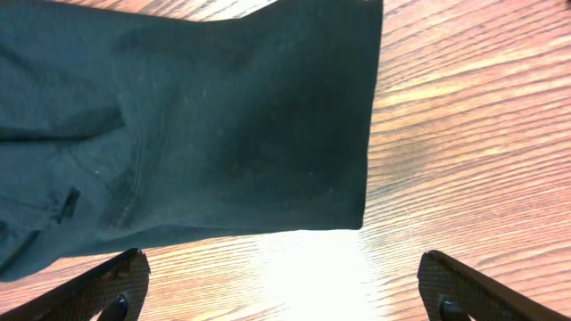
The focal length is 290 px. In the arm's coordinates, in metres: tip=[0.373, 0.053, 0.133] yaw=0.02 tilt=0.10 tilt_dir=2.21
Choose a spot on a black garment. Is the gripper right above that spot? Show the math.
Black garment: pixel (185, 125)
Going straight down, the gripper lands at: (294, 143)
Gap right in the image ≈ -0.085 m
Gap up in the image ≈ 0.014 m
Image right, in the arm's axes = (cos(yaw), sin(yaw)) = (cos(0.02), sin(0.02)) = (1.000, 0.020)
Image up, in the arm's axes = (-sin(yaw), cos(yaw)) = (-0.020, 1.000)
Move = gap right × image right + gap up × image up = -0.085 × (1.000, 0.020) + 0.014 × (-0.020, 1.000) = (-0.085, 0.012) m
Goal = tip + move = (0.373, 0.053) + (-0.085, 0.012) = (0.288, 0.065) m
Length of the move = √((-0.085)² + 0.012²) = 0.086 m
Lined up (within 0.02 m)? 0.086 ≥ 0.02, so no
